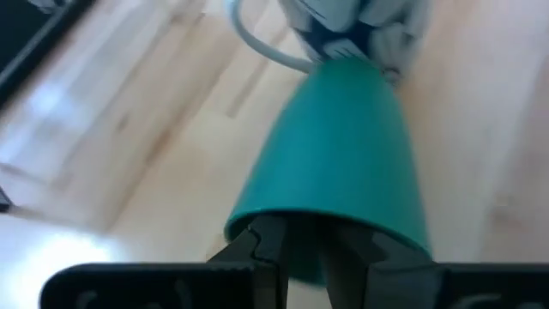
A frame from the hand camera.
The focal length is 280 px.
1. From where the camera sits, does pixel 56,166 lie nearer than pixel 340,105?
no
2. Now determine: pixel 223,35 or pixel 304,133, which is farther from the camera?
pixel 223,35
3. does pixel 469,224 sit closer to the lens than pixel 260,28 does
yes
